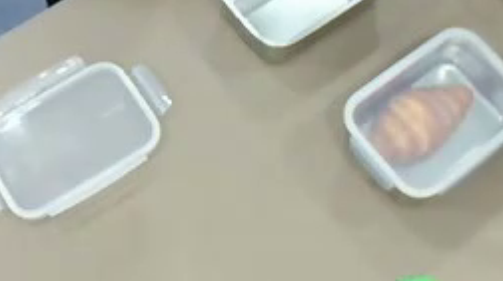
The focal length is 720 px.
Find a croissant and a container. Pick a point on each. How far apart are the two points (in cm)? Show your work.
Croissant: at (420, 120), depth ≈ 77.4 cm
Container: at (456, 56), depth ≈ 77.8 cm
Gap in the image plane ≈ 8.5 cm
Depth gap = 77.8 - 77.4 = 0.4 cm
Straight-line distance = sqrt(gap in the image plane^2 + depth gap^2) = sqrt(8.5^2 + 0.4^2) = 8.5 cm
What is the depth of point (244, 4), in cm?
85.4
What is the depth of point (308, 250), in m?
0.72
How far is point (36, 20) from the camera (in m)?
0.87
